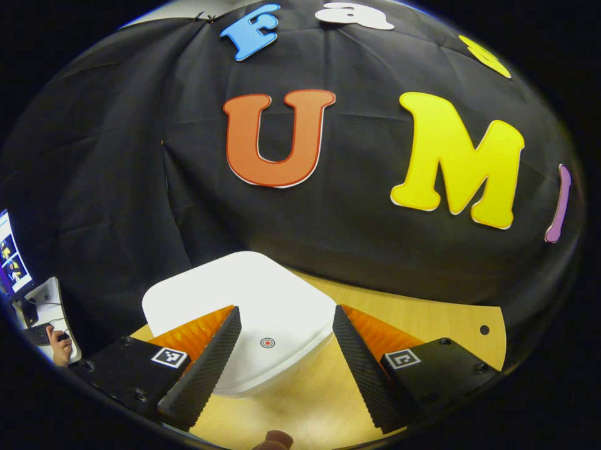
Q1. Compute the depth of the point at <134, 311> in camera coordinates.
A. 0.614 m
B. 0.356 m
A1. A

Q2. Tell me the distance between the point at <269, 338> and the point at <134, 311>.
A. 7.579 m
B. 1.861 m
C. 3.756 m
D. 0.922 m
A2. D

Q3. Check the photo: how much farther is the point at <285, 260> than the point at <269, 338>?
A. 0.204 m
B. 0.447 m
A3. B

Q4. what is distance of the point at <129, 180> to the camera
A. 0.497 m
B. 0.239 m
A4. A

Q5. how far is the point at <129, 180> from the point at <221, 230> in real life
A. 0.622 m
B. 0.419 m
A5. B

